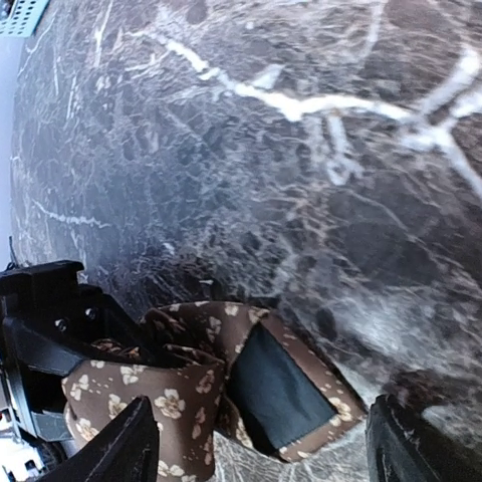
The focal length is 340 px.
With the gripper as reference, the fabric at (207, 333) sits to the left.
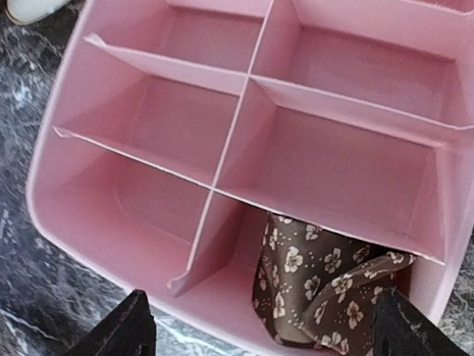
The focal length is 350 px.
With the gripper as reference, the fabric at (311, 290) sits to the right.
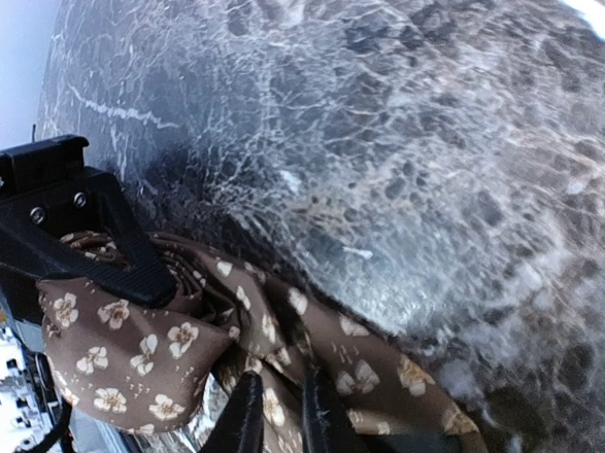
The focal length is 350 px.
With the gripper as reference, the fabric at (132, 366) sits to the left.
